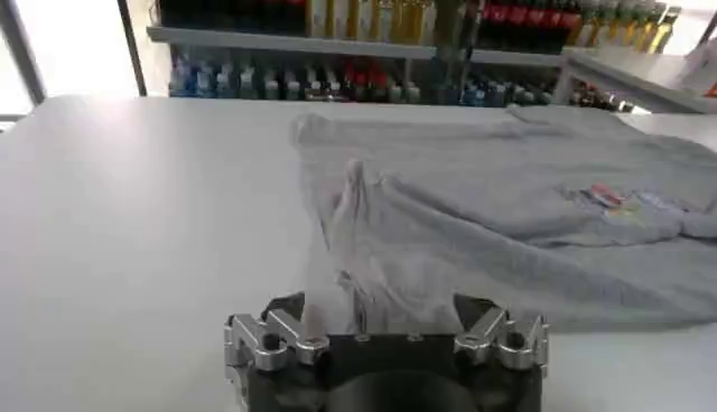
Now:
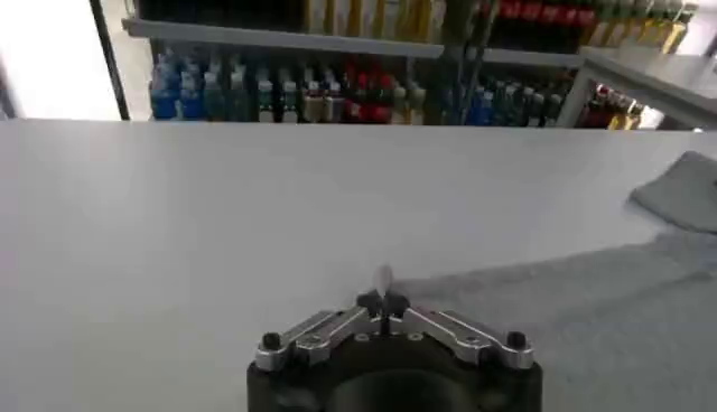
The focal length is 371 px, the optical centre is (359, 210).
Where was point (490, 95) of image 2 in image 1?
[481, 94]
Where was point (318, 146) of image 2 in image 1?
[300, 116]
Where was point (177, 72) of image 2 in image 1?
[193, 73]
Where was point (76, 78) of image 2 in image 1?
[104, 83]
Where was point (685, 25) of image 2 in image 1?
[670, 26]
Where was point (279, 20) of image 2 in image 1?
[284, 26]
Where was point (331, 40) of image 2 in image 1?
[332, 44]
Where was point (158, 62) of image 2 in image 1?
[177, 65]
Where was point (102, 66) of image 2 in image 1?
[127, 71]
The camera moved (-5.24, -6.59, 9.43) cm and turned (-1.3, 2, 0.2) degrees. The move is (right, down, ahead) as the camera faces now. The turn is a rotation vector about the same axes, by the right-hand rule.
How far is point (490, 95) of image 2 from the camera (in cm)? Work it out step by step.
Match in image 1: (481, 94)
Lens distortion: small
With the camera's turn undone = (481, 94) rotated by (1.3, -2, -0.2) degrees = (467, 86)
Disparity in x = 467 - 490 = -23 px
Pixels from centre = 467 - 359 = 108 px
Depth = (focal length × move right - pixels from centre × move ahead) / disparity = (371 × (-5.24) - 108 × 9.43) / (-23) = (-1944.04 - 1018.44) / (-23) = -2962.48 / (-23) = 128.8 cm
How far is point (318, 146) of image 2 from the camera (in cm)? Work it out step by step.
Match in image 1: (300, 116)
Lens distortion: small
With the camera's turn undone = (300, 116) rotated by (1.3, -2, -0.2) degrees = (286, 107)
Disparity in y = 107 - 146 = -39 px
Pixels from centre = 107 - 210 = -103 px
Depth = (focal length × move down - pixels from centre × move ahead) / disparity = (371 × (-6.59) - (-103) × 9.43) / (-39) = (-2444.89 - (-971.29)) / (-39) = -1473.6 / (-39) = 37.8 cm
